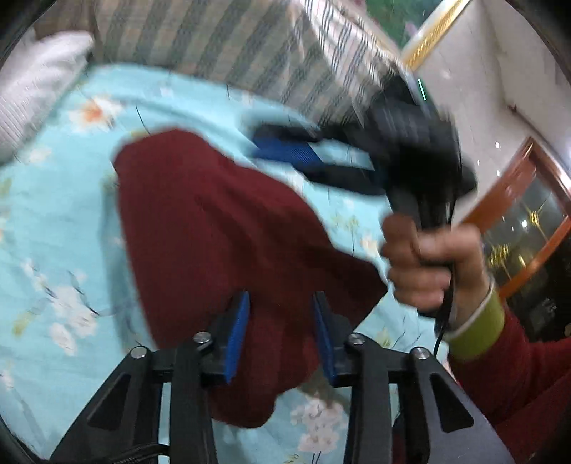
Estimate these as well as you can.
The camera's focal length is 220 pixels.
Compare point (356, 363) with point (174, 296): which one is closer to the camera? point (356, 363)
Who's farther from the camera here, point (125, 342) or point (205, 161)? point (205, 161)
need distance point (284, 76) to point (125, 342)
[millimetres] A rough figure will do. 609 millimetres
